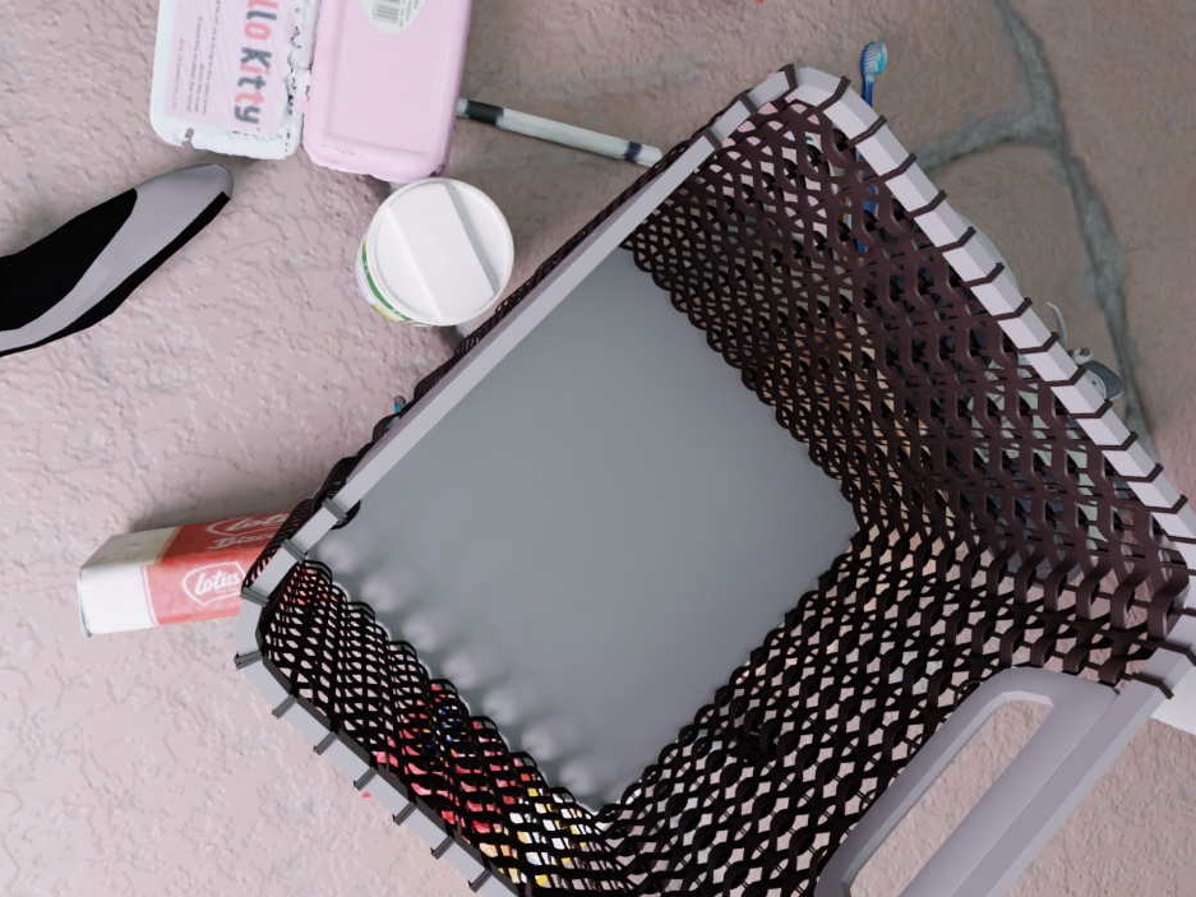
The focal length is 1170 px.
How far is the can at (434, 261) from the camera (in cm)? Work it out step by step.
Edges: (356, 253), (514, 253)
Real span parallel to the image plane ≈ 8.0 cm
Span in pixels = 514 - 356 = 158 px
Depth = focal length · real span / span in pixels = 1170 · 8.0 / 158 = 59.2 cm
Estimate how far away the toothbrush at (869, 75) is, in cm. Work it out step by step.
Edges: (869, 43), (865, 251)
Real span parallel to the image plane ≈ 12.6 cm
Span in pixels = √((869 - 865)² + (251 - 43)²) = 208 px
Depth = focal length · real span / span in pixels = 1170 · 12.6 / 208 = 70.9 cm
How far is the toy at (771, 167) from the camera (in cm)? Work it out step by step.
Edges: (794, 65), (794, 241)
Real span parallel to the image plane ≈ 10.1 cm
Span in pixels = 241 - 65 = 176 px
Depth = focal length · real span / span in pixels = 1170 · 10.1 / 176 = 67.1 cm
